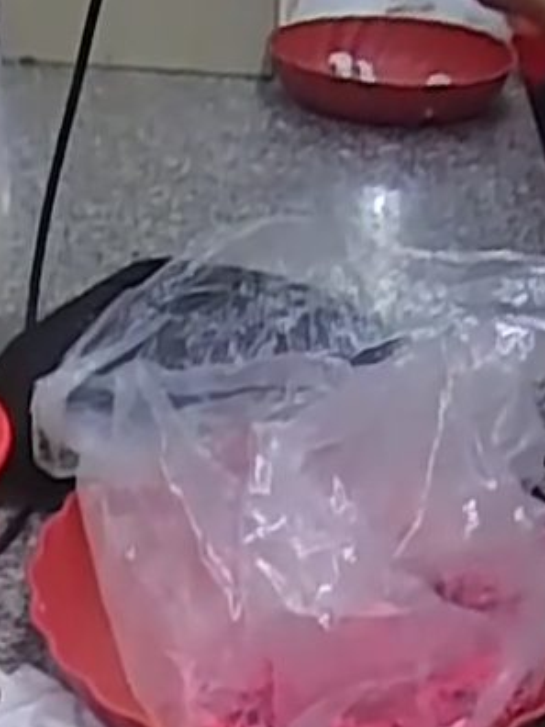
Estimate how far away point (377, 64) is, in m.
1.283
